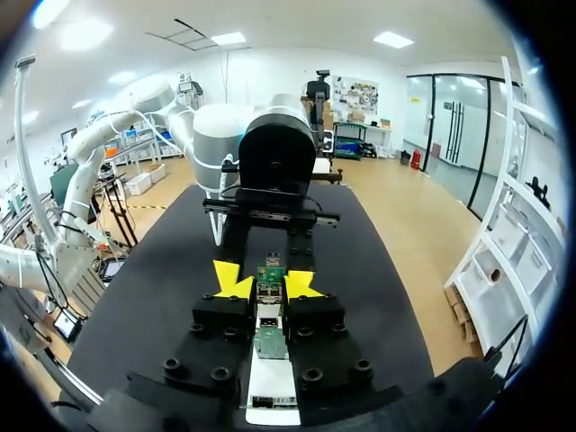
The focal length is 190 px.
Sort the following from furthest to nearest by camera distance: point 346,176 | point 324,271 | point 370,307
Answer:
point 346,176, point 324,271, point 370,307

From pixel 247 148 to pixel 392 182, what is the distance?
3.188m

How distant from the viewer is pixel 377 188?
2454mm

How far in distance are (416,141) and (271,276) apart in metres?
5.028

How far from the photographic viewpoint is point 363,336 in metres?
0.242

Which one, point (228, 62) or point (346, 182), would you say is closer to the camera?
point (346, 182)

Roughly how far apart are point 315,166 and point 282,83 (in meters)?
2.355

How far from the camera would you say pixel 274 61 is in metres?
3.152

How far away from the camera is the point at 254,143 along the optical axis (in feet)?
0.475

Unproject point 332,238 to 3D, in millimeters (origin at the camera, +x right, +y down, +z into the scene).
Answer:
(145, 75, 467)

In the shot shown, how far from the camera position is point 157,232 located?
1.599 feet

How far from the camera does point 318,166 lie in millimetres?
2433

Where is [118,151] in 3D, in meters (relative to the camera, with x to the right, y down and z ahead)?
(-2.613, -0.964, 2.240)

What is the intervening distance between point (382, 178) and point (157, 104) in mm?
3162

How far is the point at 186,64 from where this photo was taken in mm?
3102

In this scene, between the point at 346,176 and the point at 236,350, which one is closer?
the point at 236,350

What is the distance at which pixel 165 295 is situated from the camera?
1.025ft

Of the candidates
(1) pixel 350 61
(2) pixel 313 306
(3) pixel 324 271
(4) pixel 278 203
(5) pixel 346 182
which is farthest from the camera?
(1) pixel 350 61

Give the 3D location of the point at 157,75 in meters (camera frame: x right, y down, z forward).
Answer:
(-2.930, -3.350, 3.145)

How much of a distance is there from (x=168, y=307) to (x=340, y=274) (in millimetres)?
355

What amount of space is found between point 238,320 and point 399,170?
4.020 metres

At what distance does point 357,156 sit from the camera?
3542 mm

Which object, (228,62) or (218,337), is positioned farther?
(228,62)
